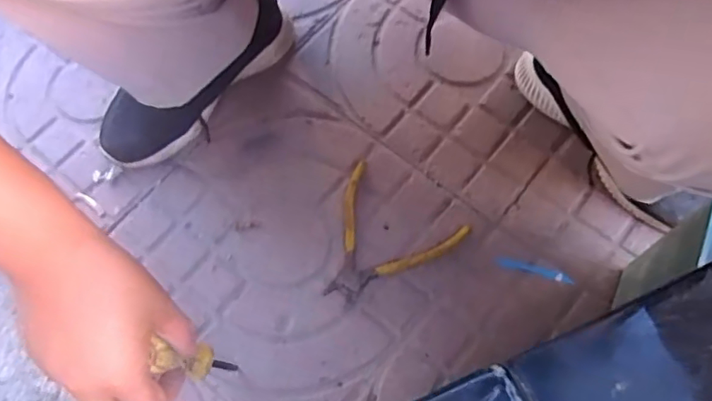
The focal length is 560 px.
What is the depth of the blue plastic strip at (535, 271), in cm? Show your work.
Opposite edges: (496, 259), (572, 279)
Real size across the line of sight ≈ 7.5 cm
Apparent size = √((572 − 496)² + (279 − 259)²) = 79 px
Depth = focal length × real size ÷ apparent size = 560 × 7.5 ÷ 79 = 53.2 cm
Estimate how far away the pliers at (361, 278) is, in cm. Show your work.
Opposite edges: (324, 294), (471, 226)
Real size across the line of sight ≈ 15.7 cm
Apparent size = √((471 − 324)² + (294 − 226)²) = 162 px
Depth = focal length × real size ÷ apparent size = 560 × 15.7 ÷ 162 = 54.3 cm
